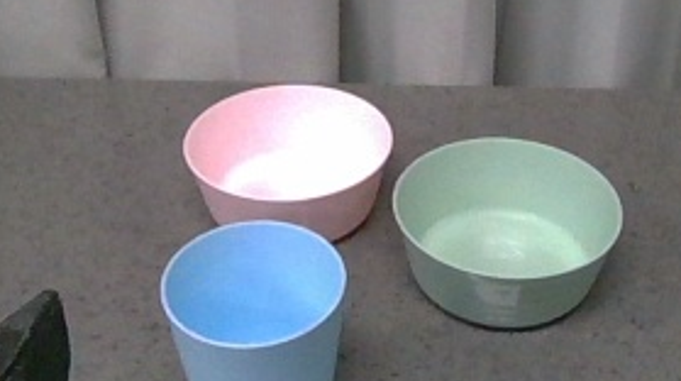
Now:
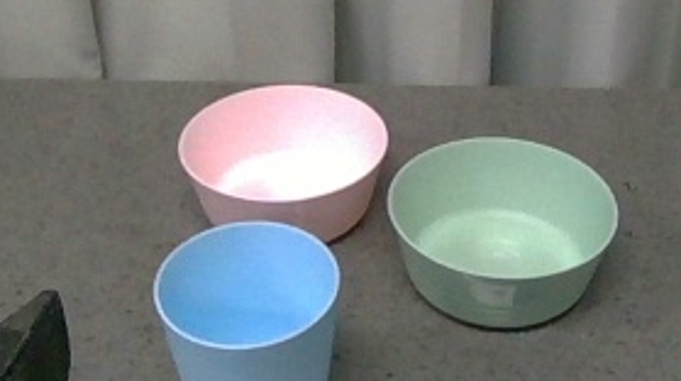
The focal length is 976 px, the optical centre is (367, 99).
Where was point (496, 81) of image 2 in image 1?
[500, 82]
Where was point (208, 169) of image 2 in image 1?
[213, 168]
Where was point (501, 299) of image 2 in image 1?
[505, 299]
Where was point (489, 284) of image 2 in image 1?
[494, 284]
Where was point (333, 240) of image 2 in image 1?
[338, 239]
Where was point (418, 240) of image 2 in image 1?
[423, 240]
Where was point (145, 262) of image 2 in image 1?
[150, 261]
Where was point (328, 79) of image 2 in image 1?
[332, 79]
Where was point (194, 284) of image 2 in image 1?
[199, 283]
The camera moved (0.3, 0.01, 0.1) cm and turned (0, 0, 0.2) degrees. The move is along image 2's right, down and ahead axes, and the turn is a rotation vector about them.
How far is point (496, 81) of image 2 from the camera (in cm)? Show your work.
In image 1: (500, 82)
Lens distortion: small
Without the rotation = (500, 82) rotated by (0, 0, -0.2) degrees = (500, 82)
Parallax in x = 500 - 496 = 4 px, too small to triangulate
Estimated depth ≈ 74.9 cm
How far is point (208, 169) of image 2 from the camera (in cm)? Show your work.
In image 1: (213, 168)
Lens distortion: small
Without the rotation = (213, 168) rotated by (0, 0, -0.2) degrees = (213, 169)
Parallax in x = 213 - 208 = 5 px, too small to triangulate
Estimated depth ≈ 58.1 cm
